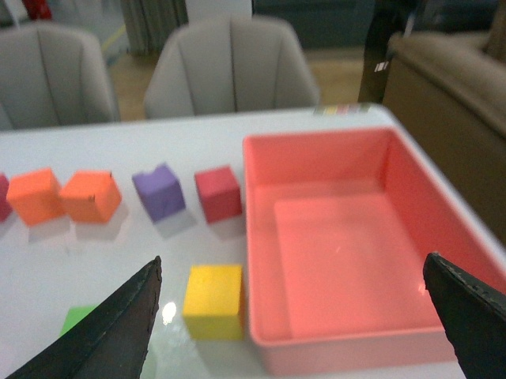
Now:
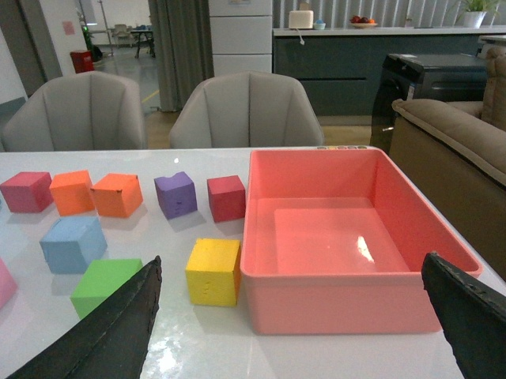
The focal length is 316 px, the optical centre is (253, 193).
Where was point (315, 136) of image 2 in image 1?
[310, 93]
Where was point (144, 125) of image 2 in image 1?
[113, 91]
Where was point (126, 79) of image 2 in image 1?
[82, 32]
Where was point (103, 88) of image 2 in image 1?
[57, 47]
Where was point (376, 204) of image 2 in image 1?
[387, 187]
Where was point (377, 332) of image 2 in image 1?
[401, 363]
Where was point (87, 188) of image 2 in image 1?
[53, 194]
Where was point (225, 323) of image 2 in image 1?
[233, 362]
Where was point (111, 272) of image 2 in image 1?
hidden
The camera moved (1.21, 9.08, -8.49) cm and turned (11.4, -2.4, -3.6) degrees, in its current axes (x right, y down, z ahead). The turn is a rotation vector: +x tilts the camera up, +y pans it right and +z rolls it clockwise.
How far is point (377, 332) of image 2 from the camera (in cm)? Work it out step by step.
Match in image 1: (401, 363)
Lens distortion: small
Without the rotation = (401, 363) rotated by (-11.4, 2.4, 3.6) degrees = (426, 472)
Shift in y = 472 - 332 = 140 px
Pixels from centre = 472 - 193 = 279 px
Depth = (focal length * move down - pixels from centre * move ahead) / shift = (316 * 9.08 - 279 * (-8.49)) / 140 = (2869.28 - (-2368.71)) / 140 = 5237.99 / 140 = 37.4 cm
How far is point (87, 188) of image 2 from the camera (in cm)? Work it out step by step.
Match in image 1: (53, 194)
Lens distortion: small
Without the rotation = (53, 194) rotated by (-11.4, 2.4, 3.6) degrees = (66, 245)
Shift in y = 245 - 188 = 57 px
Pixels from centre = 245 - 193 = 52 px
Depth = (focal length * move down - pixels from centre * move ahead) / shift = (316 * 9.08 - 52 * (-8.49)) / 57 = (2869.28 - (-441.48)) / 57 = 3310.76 / 57 = 58.1 cm
